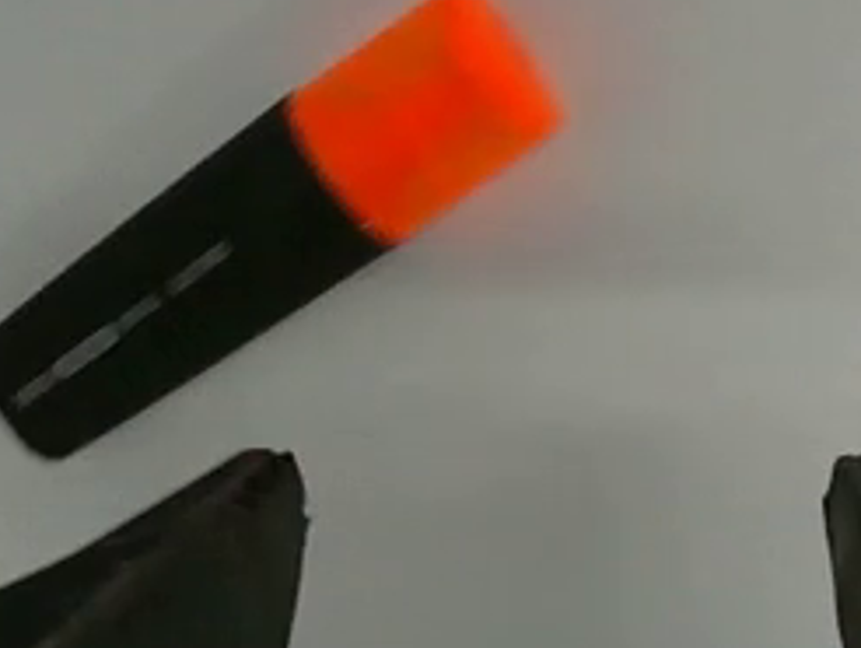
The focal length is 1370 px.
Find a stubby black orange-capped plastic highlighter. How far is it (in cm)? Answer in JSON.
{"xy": [439, 99], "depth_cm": 19.4}
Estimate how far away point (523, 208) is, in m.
0.212
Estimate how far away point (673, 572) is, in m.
0.223
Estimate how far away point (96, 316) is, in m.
0.211
